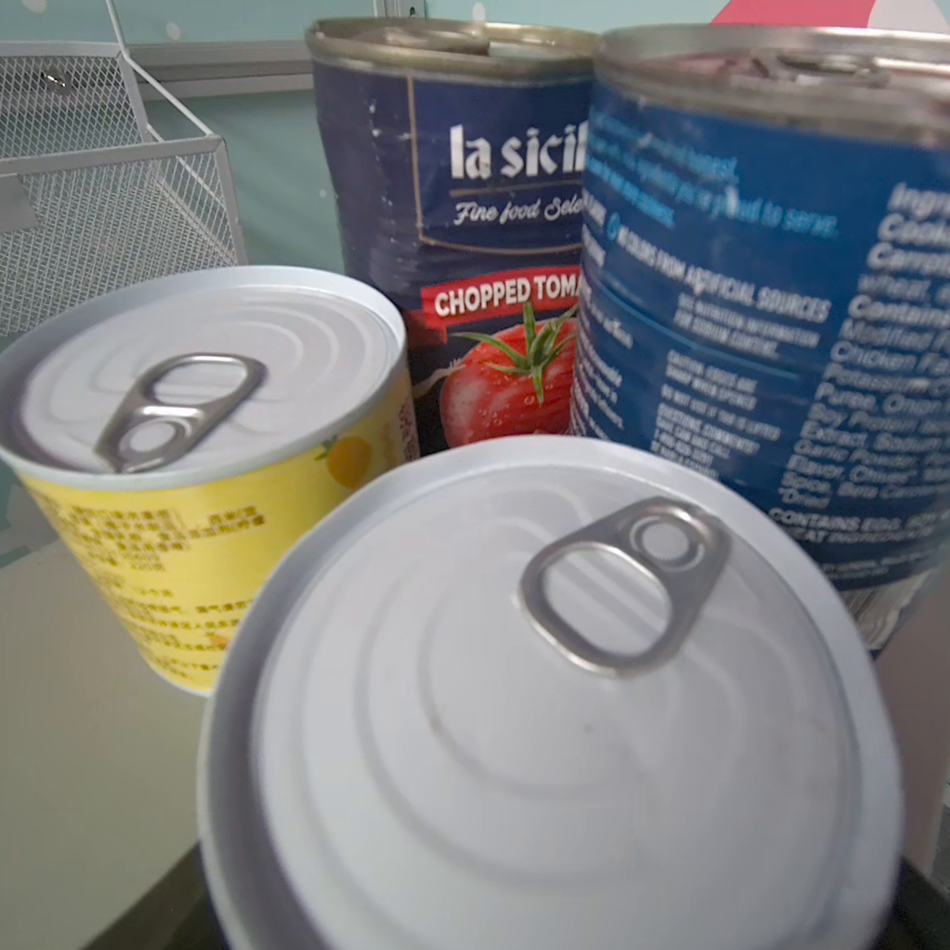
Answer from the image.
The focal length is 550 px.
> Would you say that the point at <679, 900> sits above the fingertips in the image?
No.
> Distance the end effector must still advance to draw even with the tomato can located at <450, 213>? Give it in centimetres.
Approx. 6 centimetres.
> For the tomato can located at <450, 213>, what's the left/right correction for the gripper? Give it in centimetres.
Approximately 2 centimetres to the left.
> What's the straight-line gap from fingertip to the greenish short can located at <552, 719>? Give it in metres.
0.04 metres from the fingertips.
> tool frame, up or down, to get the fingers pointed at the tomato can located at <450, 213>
Move up.
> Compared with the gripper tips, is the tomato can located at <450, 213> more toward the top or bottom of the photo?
The tomato can located at <450, 213> is closer to the top edge than the gripper tips.
